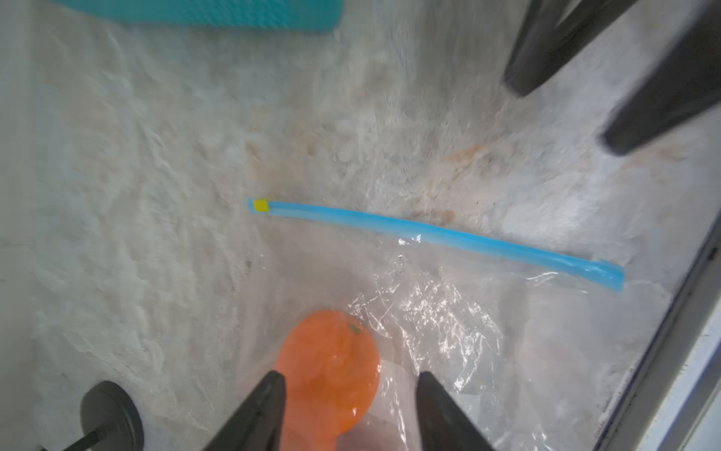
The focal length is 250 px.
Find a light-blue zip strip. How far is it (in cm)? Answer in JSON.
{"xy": [604, 273], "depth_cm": 16.0}
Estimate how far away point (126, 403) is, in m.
0.33
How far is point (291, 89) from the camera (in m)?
0.21
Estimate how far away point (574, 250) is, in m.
0.16
